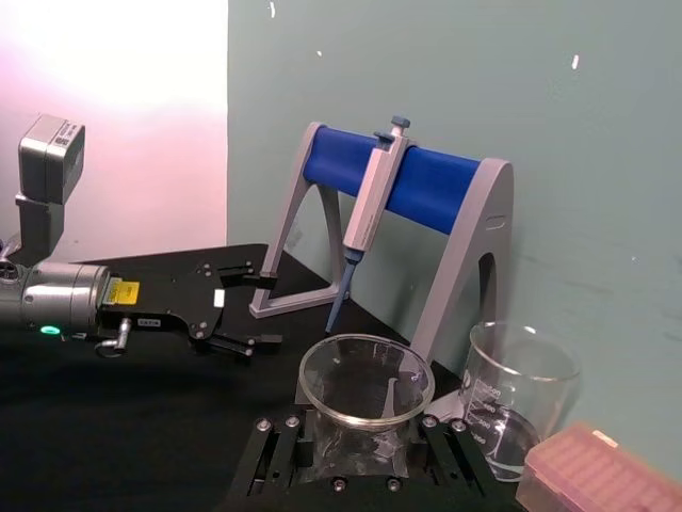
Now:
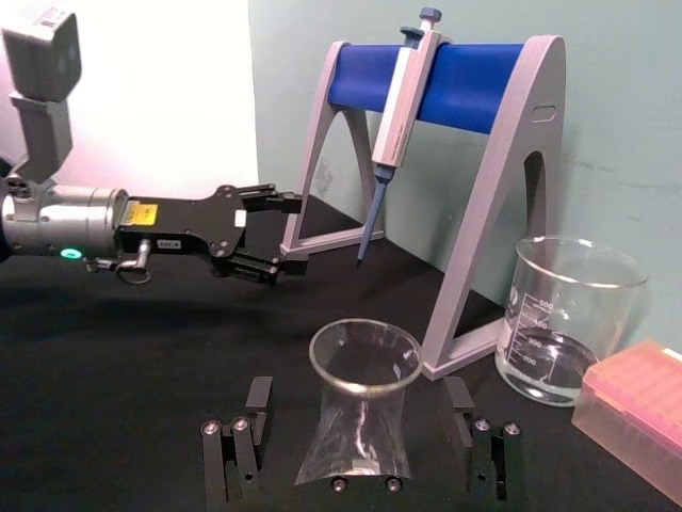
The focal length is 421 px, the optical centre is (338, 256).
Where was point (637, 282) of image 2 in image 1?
[571, 375]
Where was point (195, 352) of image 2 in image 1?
[165, 422]
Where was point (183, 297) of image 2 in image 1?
[153, 359]
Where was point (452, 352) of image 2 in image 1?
hidden
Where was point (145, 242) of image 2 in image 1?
[126, 321]
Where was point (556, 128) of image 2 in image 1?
[506, 234]
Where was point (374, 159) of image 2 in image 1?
[345, 243]
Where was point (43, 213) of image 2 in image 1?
[27, 293]
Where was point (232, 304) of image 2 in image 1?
[202, 369]
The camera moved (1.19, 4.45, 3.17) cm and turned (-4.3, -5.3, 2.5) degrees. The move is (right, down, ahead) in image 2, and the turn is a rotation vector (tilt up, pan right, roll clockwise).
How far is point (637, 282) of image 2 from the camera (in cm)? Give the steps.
In image 1: (571, 375)
Lens distortion: small
With the camera's turn undone = (571, 375) rotated by (4.3, 5.3, -2.5) degrees = (625, 336)
Parallax in y = 336 - 282 = 54 px
Pixels from centre = 336 - 256 = 80 px
Depth = (focal length * move down - pixels from centre * move ahead) / parallax = (421 * 4.45 - 80 * 3.17) / 54 = (1873.45 - 253.6) / 54 = 1619.85 / 54 = 30.0 cm
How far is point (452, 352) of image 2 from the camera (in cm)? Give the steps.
In image 1: hidden, so can't triangulate
Depth by eye ≈ 38.1 cm
